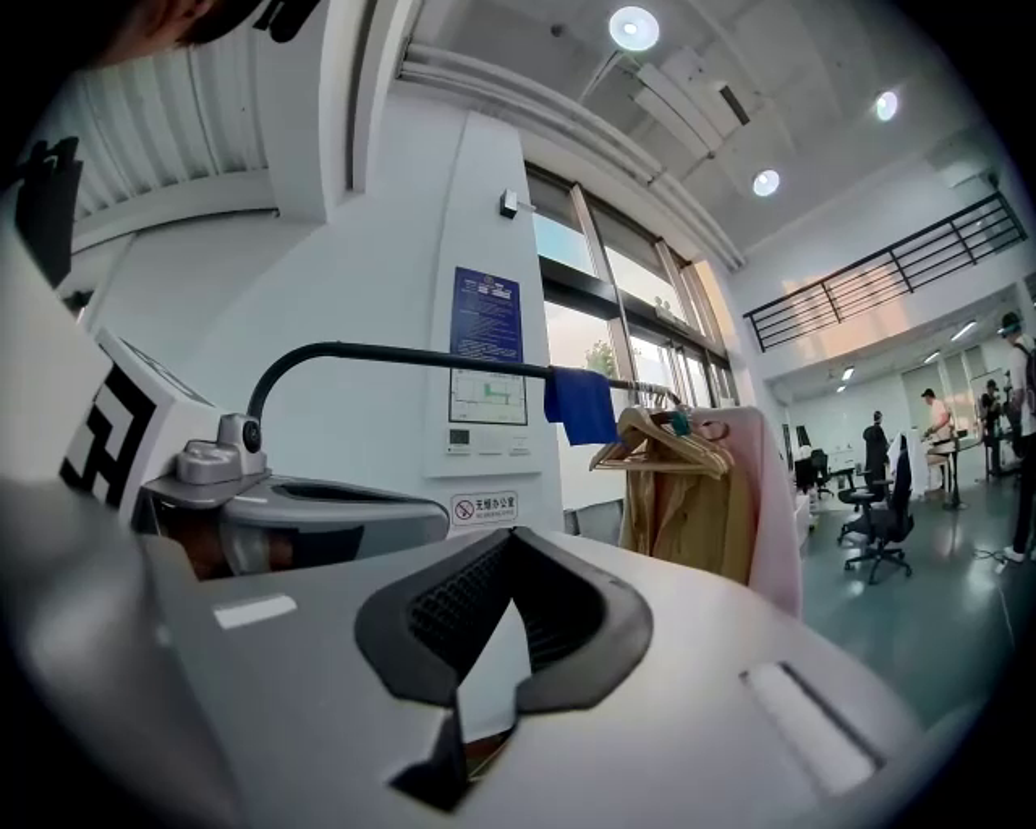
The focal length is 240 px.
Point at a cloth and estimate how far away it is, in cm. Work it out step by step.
Location: (581, 405)
Endpoints: (580, 369), (580, 444)
Apparent size = 444 - 369 = 75 px
Actual size ≈ 15.6 cm
Depth = focal length * actual size / apparent size = 240 * 15.6 / 75 = 49.9 cm
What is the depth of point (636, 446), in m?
0.718
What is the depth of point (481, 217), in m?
1.090
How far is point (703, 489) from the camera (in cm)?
49.9
